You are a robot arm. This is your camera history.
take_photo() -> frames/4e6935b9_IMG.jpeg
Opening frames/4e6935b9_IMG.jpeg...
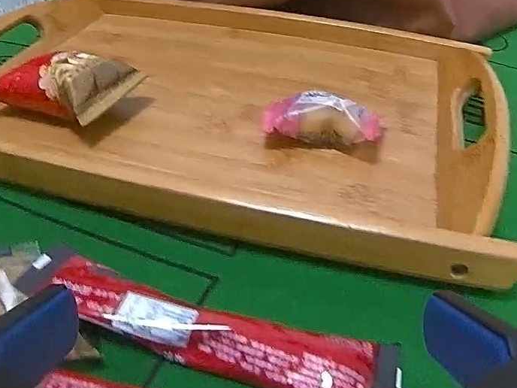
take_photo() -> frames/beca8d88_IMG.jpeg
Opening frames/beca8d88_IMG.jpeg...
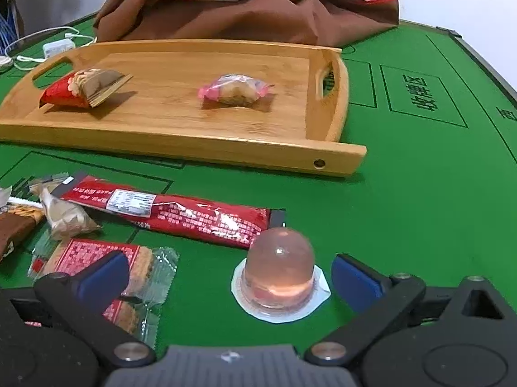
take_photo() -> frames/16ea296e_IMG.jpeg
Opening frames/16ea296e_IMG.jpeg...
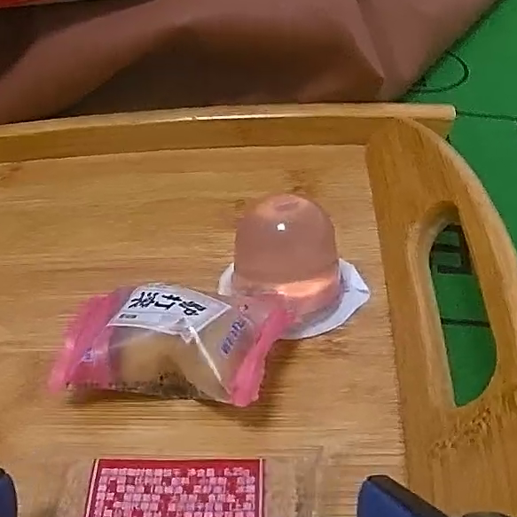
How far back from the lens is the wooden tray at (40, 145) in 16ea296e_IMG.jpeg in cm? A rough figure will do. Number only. 31
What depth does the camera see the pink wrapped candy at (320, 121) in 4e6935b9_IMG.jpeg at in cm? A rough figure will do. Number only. 31
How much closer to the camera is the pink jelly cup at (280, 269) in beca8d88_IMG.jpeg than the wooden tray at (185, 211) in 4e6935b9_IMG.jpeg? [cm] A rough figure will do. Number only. 11
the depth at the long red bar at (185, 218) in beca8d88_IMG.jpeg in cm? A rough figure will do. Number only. 20
